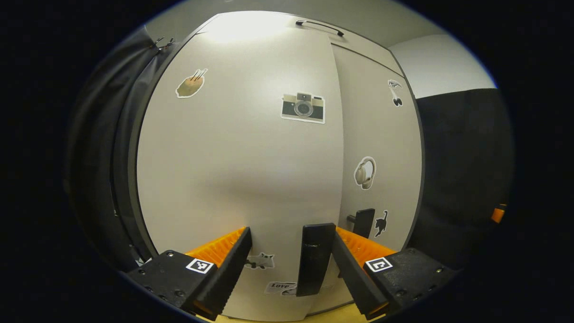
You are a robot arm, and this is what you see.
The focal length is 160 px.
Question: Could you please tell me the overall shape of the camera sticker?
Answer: Roughly rectangular

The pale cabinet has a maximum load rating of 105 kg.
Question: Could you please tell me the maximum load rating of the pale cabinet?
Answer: 105 kg

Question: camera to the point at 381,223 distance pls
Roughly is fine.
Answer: 0.20 metres

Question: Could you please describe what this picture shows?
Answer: A gripper with black and orange fingers is in front of a pale cabinet decorated with several stickers, with dark fabric on either side.

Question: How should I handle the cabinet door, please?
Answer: Pull gently by its handle

